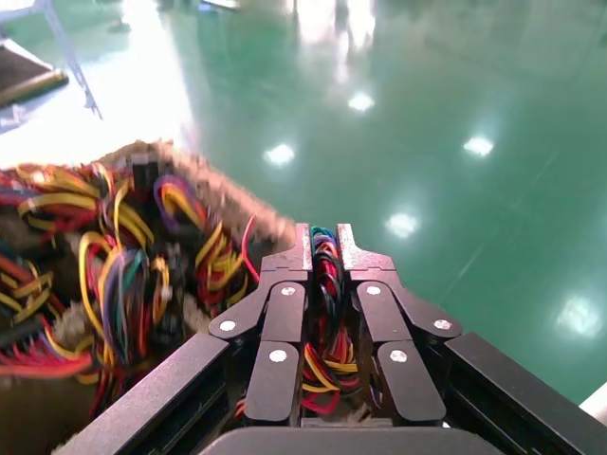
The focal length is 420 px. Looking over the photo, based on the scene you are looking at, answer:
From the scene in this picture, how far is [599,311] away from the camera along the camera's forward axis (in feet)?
3.952

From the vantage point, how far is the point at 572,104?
6.384ft

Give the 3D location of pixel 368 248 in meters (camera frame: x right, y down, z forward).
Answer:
(0.218, 0.072, 1.399)

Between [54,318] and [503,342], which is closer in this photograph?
[54,318]

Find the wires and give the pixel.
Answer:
[326,283]

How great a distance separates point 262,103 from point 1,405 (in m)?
2.016

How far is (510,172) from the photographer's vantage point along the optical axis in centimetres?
164.3

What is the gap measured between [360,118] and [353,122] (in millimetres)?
53

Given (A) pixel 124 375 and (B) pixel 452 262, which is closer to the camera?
(A) pixel 124 375

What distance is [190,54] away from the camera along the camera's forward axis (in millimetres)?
2567

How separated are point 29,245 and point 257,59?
8.027 ft

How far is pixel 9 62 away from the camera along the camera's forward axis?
159.3 centimetres

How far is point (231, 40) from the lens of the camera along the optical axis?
269.6 centimetres

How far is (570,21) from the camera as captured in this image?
257.1 cm

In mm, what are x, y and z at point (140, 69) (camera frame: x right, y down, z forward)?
(-978, -948, 2466)

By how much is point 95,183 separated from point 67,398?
5.03 inches

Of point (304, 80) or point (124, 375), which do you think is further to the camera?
point (304, 80)

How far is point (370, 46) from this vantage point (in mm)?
2512
